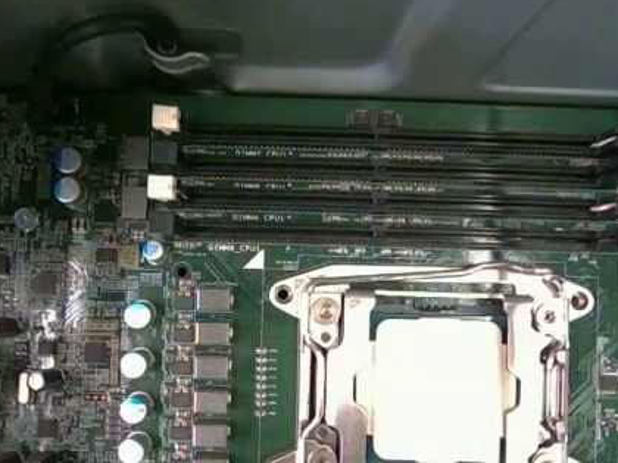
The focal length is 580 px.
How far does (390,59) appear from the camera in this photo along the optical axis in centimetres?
17.2

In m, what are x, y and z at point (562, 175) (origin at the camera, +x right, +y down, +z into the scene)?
(0.080, -0.017, 0.190)

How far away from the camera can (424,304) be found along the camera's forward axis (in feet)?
0.593

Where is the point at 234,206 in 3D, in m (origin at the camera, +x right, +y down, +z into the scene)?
(-0.023, -0.008, 0.182)

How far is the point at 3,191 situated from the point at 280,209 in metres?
0.088

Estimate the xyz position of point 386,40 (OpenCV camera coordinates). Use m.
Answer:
(0.020, -0.051, 0.161)

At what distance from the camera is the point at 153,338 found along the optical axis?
0.177 meters

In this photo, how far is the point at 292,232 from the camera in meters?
0.183

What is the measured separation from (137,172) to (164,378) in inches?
2.55

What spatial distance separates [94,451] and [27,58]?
4.68 inches

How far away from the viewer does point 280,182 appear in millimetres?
185

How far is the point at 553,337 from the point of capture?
0.180m

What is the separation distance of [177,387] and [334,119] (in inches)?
3.84

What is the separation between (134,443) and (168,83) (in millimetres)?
110

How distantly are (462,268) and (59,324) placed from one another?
12.7 centimetres

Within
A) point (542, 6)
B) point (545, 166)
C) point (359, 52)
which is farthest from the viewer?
point (545, 166)

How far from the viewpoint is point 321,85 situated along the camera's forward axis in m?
0.189

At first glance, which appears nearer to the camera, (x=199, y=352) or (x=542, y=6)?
(x=542, y=6)

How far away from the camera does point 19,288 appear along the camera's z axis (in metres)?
0.176

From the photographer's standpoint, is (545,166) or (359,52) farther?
(545,166)

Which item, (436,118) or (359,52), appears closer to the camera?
(359,52)

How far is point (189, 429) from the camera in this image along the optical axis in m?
0.173

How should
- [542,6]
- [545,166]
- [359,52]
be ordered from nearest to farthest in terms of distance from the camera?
[542,6] < [359,52] < [545,166]
